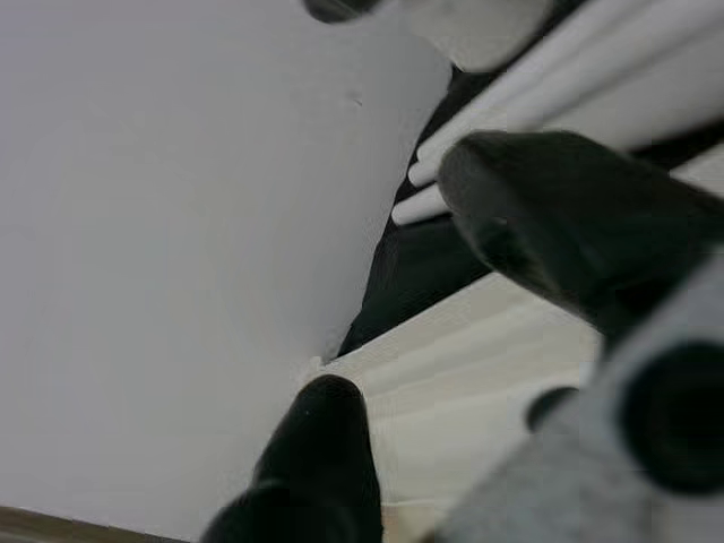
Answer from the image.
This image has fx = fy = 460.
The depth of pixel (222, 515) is 2.4in.
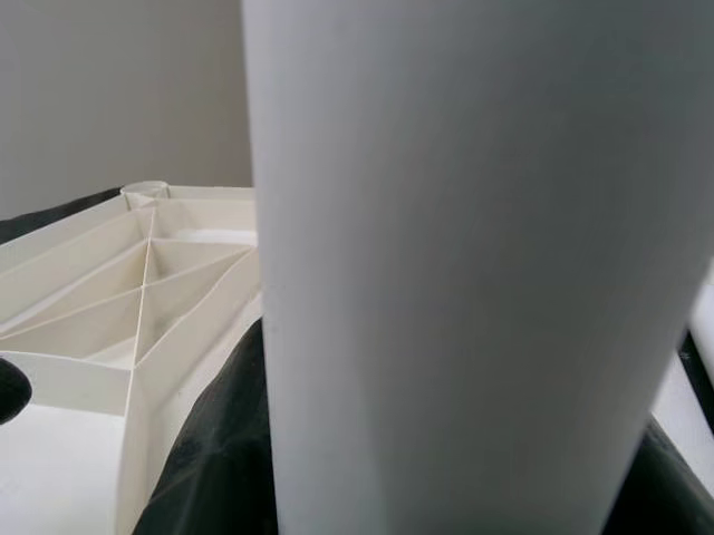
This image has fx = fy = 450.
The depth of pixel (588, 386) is 2.3in.
